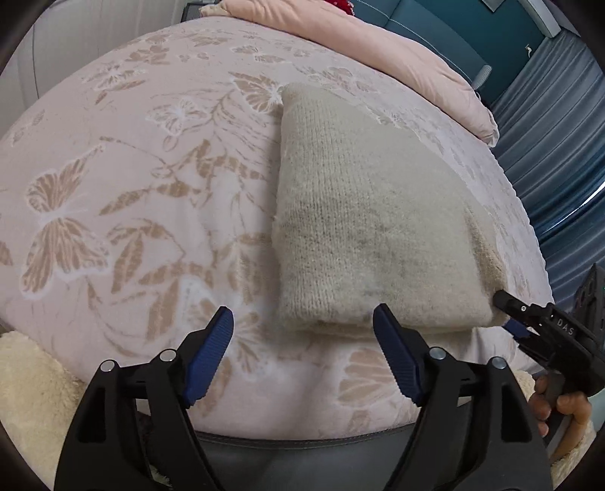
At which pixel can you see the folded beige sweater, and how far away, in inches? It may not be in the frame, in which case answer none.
(x=363, y=227), 5 inches
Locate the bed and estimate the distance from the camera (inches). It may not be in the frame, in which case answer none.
(x=132, y=189), 5 inches
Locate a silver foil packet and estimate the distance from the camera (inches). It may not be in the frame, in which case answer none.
none
